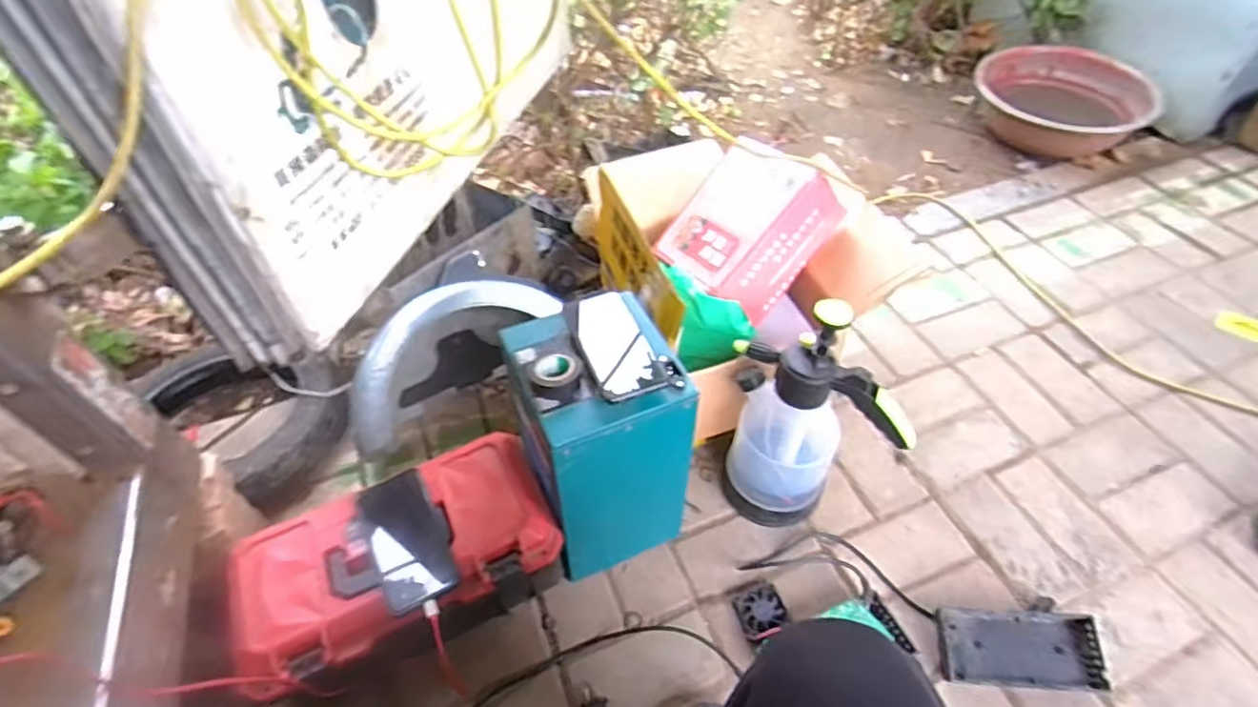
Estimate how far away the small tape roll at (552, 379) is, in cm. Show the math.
Edges: (529, 374), (581, 374)
Real span ≈ 5.5 cm
Apparent span = 581 - 529 = 52 px
Focal length ≈ 620 px
Distance = focal length · real span / apparent span = 620 · 5.5 / 52 = 65.6 cm
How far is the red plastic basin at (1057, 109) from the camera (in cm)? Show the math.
Edges: (979, 102), (1164, 102)
Real span ≈ 45.0 cm
Apparent span = 1164 - 979 = 185 px
Distance = focal length · real span / apparent span = 620 · 45.0 / 185 = 150.8 cm
